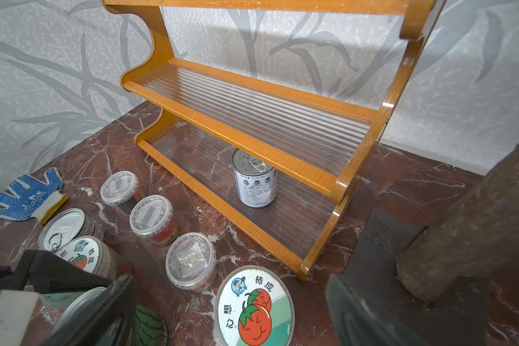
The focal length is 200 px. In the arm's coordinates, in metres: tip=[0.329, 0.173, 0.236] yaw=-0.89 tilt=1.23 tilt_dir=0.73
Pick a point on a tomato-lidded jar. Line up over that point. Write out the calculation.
Tomato-lidded jar: pixel (256, 307)
Where the gripper would land: (254, 330)
Error right in the image ≈ 0.003 m
Error up in the image ≈ 0.018 m
Image right, in the arm's axes = (cos(yaw), sin(yaw)) = (cos(-0.89), sin(-0.89)) = (0.629, -0.777)
Image up, in the arm's axes = (-sin(yaw), cos(yaw)) = (0.777, 0.629)
Move = error right × image right + error up × image up = 0.003 × (0.629, -0.777) + 0.018 × (0.777, 0.629) = (0.016, 0.009) m
Goal = tip + move = (0.329, 0.173) + (0.016, 0.009) = (0.345, 0.182) m
Length of the move = √(0.016² + 0.009²) = 0.018 m
Already lined up (within 0.02 m)? 0.018 < 0.02, so yes
